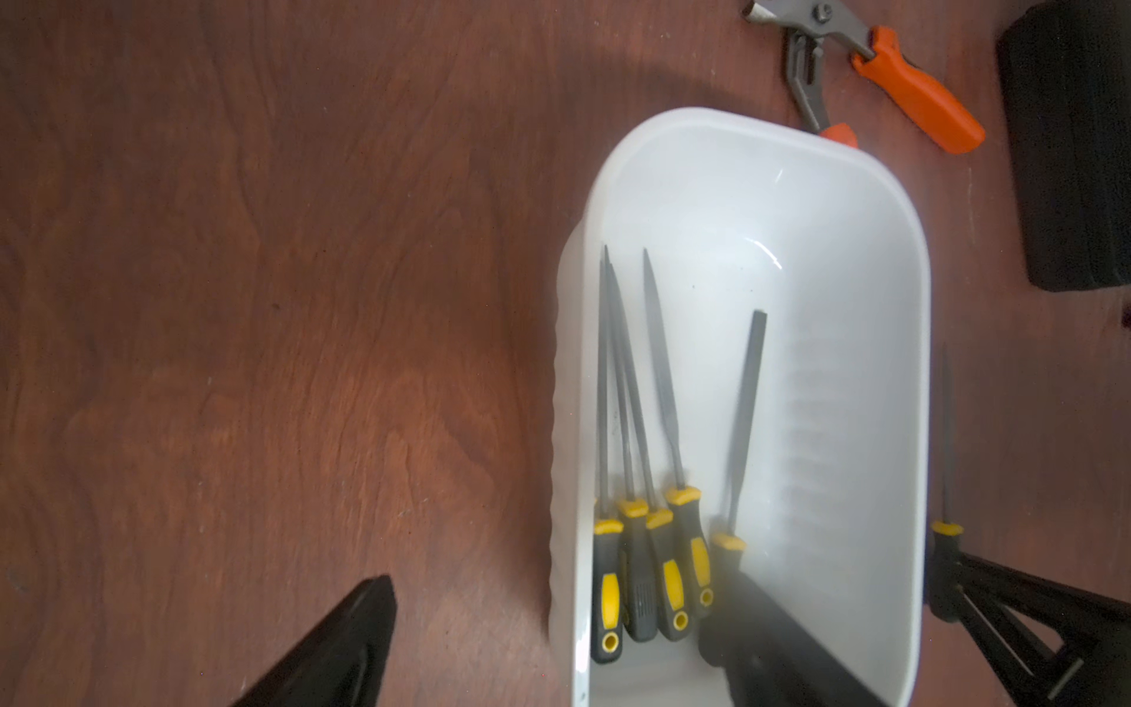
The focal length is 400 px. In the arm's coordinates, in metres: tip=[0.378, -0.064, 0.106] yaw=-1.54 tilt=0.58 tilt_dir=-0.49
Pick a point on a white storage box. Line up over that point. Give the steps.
White storage box: at (771, 219)
Spot straight below the gripper: (497, 476)
Offset right in the image ≈ 0.149 m
Offset up in the image ≈ 0.124 m
Image right, in the arm's axes = (cos(yaw), sin(yaw)) = (cos(-1.54), sin(-1.54)) = (0.031, -1.000)
Image up, in the arm's axes = (-sin(yaw), cos(yaw)) = (1.000, 0.031)
Move = offset right × image right + offset up × image up = 0.149 × (0.031, -1.000) + 0.124 × (1.000, 0.031) = (0.129, -0.145) m
Target = tip + move = (0.378, -0.064) + (0.129, -0.145) = (0.507, -0.209) m
Distance to move = √(0.129² + (-0.145)²) = 0.194 m
Already lined up (within 0.02 m)? 0.194 ≥ 0.02, so no
